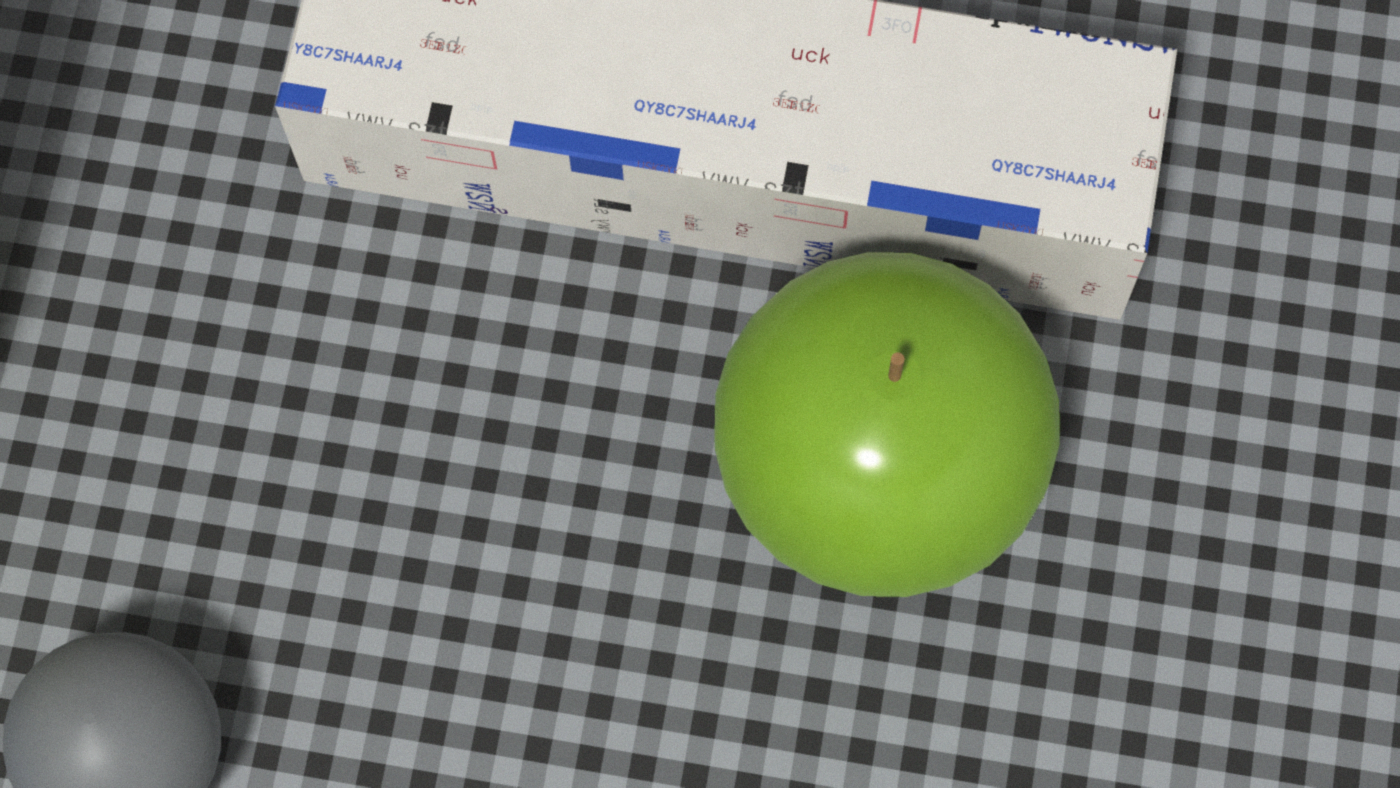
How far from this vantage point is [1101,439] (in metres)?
0.596

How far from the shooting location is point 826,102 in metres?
0.574

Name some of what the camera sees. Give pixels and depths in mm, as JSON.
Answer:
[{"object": "ball", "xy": [112, 718], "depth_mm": 537}]

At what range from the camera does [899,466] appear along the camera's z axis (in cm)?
53.1

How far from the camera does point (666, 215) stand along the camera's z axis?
594 mm

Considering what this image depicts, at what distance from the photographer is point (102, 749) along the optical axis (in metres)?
0.535

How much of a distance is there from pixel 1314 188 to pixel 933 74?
97 mm

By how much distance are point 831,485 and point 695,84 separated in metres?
0.095

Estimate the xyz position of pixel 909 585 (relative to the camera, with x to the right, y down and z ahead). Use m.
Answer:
(0.041, 0.038, 0.548)

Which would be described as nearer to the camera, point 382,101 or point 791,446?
point 791,446

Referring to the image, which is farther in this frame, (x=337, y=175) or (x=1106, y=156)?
(x=337, y=175)

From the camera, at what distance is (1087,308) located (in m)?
0.600

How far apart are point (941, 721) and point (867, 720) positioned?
0.050 ft

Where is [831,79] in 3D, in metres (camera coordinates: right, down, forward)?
(0.027, -0.065, 0.576)

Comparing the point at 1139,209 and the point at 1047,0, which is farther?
the point at 1047,0

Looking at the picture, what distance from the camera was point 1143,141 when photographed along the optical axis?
57.1 cm

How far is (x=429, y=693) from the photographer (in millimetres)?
581

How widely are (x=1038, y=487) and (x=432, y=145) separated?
0.145m
